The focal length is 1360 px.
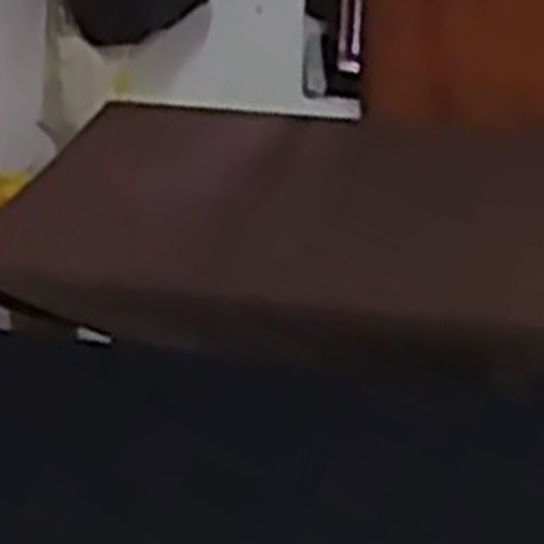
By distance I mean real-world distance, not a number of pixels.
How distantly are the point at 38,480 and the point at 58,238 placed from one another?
59.8 cm

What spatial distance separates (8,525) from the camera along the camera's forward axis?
0.951m

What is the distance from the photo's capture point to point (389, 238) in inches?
54.80

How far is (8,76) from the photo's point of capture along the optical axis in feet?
5.124

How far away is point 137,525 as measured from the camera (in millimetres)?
956

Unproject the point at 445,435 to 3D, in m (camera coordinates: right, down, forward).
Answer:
(0.129, 0.121, 1.009)

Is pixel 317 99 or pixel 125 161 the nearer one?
pixel 125 161

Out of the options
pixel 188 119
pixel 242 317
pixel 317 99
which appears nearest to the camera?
pixel 242 317

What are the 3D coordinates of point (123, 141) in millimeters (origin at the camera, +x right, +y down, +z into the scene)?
(-156, -138, 1426)

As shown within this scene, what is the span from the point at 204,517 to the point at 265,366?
0.155 meters

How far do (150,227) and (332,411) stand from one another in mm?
488

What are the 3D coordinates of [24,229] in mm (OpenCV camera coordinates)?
(-276, -47, 1517)

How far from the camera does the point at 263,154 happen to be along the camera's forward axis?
1360mm

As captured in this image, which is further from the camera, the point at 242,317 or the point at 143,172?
the point at 143,172

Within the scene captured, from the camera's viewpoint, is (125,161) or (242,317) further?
(125,161)

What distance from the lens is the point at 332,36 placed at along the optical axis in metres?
1.580

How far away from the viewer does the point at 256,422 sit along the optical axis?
108.1 cm

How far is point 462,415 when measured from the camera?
1.010 metres

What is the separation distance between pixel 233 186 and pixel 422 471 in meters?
0.482

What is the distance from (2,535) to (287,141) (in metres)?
0.534

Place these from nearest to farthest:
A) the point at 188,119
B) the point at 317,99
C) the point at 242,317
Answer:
the point at 242,317, the point at 188,119, the point at 317,99

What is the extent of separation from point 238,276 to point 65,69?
33.3cm

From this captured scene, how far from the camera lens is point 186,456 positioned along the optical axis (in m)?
1.040
